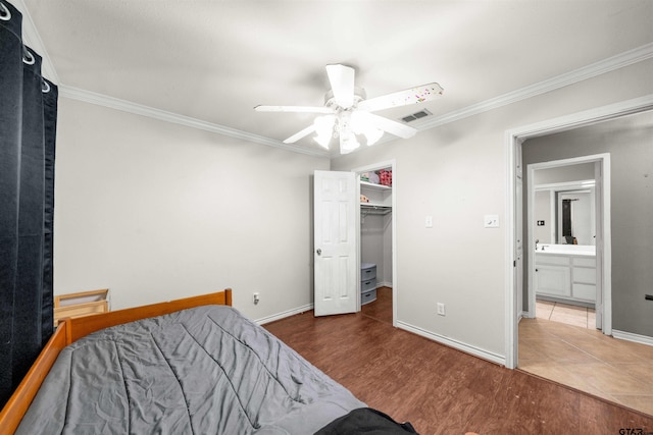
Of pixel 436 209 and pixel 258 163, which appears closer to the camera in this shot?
pixel 436 209

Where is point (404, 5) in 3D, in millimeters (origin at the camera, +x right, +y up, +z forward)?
(402, 1094, 1268)

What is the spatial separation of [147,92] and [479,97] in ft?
9.47

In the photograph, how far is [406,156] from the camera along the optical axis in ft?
9.52

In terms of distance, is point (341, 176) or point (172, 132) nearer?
point (172, 132)

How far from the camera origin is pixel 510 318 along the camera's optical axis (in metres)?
2.13

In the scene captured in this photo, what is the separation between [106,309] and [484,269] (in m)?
3.30

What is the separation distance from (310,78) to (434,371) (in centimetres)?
261

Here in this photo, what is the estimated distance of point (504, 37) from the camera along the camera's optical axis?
148cm

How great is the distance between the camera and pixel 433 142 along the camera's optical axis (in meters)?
2.67

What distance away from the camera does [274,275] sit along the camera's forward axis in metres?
3.24

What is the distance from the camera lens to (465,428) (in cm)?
152

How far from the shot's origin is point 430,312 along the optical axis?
8.79 feet

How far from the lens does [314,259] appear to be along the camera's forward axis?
3.42 metres

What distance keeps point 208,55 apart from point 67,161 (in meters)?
1.52

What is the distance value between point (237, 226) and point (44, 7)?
82.2 inches

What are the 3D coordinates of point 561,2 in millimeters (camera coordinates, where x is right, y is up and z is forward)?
(1205, 1103, 1261)

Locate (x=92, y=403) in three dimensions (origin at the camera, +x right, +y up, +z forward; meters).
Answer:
(-0.89, -0.71, 0.93)

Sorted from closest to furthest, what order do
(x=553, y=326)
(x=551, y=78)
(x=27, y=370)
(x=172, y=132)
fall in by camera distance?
1. (x=27, y=370)
2. (x=551, y=78)
3. (x=172, y=132)
4. (x=553, y=326)

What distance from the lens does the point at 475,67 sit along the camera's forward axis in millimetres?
1780

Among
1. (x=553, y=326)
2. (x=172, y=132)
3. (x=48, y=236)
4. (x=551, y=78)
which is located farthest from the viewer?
(x=553, y=326)

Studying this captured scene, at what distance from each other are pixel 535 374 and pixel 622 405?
467mm

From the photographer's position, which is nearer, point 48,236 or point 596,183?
point 48,236
